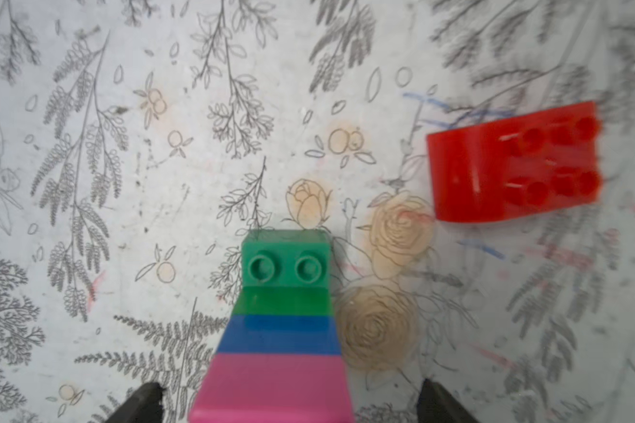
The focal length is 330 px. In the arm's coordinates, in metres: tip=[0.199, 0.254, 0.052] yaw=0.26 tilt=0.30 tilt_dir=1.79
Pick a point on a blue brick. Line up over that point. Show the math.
Blue brick: at (283, 335)
Going straight down, the gripper lands at: (290, 324)
Gap right in the picture ≈ -0.002 m
Gap up in the picture ≈ 0.022 m, ignoring height (the point only appears below the landing spot because of the viewpoint)
Picture right, in the arm's axes = (cos(yaw), sin(yaw)) = (cos(0.26), sin(0.26)) = (0.966, 0.257)
Picture up, in the arm's axes = (-sin(yaw), cos(yaw)) = (-0.257, 0.966)
Move = gap right × picture right + gap up × picture up = -0.002 × (0.966, 0.257) + 0.022 × (-0.257, 0.966) = (-0.008, 0.021) m
Target = tip + move = (0.199, 0.254) + (-0.008, 0.021) = (0.191, 0.275) m
Length of the move = √((-0.008)² + 0.021²) = 0.022 m
Already lined up (within 0.02 m)? 0.022 ≥ 0.02, so no
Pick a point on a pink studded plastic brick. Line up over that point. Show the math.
Pink studded plastic brick: at (271, 402)
Going straight down, the gripper lands at: (290, 324)
Gap right in the picture ≈ -0.005 m
Gap up in the picture ≈ 0.022 m, ignoring height (the point only appears below the landing spot because of the viewpoint)
Picture right, in the arm's axes = (cos(yaw), sin(yaw)) = (cos(0.26), sin(0.26)) = (0.966, 0.257)
Picture up, in the arm's axes = (-sin(yaw), cos(yaw)) = (-0.257, 0.966)
Move = gap right × picture right + gap up × picture up = -0.005 × (0.966, 0.257) + 0.022 × (-0.257, 0.966) = (-0.010, 0.020) m
Target = tip + move = (0.199, 0.254) + (-0.010, 0.020) = (0.189, 0.274) m
Length of the move = √((-0.010)² + 0.020²) = 0.022 m
Already lined up (within 0.02 m)? 0.022 ≥ 0.02, so no
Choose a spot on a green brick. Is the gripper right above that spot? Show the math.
Green brick: at (286, 267)
Going straight down, the gripper lands at: (290, 324)
Gap right in the picture ≈ -0.002 m
Gap up in the picture ≈ 0.031 m
Picture right, in the arm's axes = (cos(yaw), sin(yaw)) = (cos(0.26), sin(0.26)) = (0.966, 0.257)
Picture up, in the arm's axes = (-sin(yaw), cos(yaw)) = (-0.257, 0.966)
Move = gap right × picture right + gap up × picture up = -0.002 × (0.966, 0.257) + 0.031 × (-0.257, 0.966) = (-0.010, 0.029) m
Target = tip + move = (0.199, 0.254) + (-0.010, 0.029) = (0.189, 0.283) m
Length of the move = √((-0.010)² + 0.029²) = 0.031 m
Lined up (within 0.02 m)? 0.031 ≥ 0.02, so no
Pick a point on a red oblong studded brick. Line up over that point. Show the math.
Red oblong studded brick: at (515, 164)
Going straight down, the gripper lands at: (290, 324)
Gap right in the picture ≈ 0.073 m
Gap up in the picture ≈ 0.064 m
Picture right, in the arm's axes = (cos(yaw), sin(yaw)) = (cos(0.26), sin(0.26)) = (0.966, 0.257)
Picture up, in the arm's axes = (-sin(yaw), cos(yaw)) = (-0.257, 0.966)
Move = gap right × picture right + gap up × picture up = 0.073 × (0.966, 0.257) + 0.064 × (-0.257, 0.966) = (0.054, 0.081) m
Target = tip + move = (0.199, 0.254) + (0.054, 0.081) = (0.253, 0.335) m
Length of the move = √(0.054² + 0.081²) = 0.097 m
Already lined up (within 0.02 m)? 0.097 ≥ 0.02, so no
